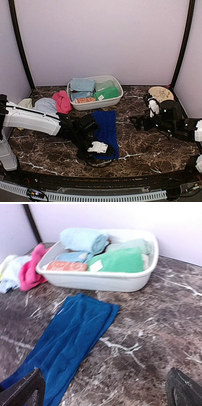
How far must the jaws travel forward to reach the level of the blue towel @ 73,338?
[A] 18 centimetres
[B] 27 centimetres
A
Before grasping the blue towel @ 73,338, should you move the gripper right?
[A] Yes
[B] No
B
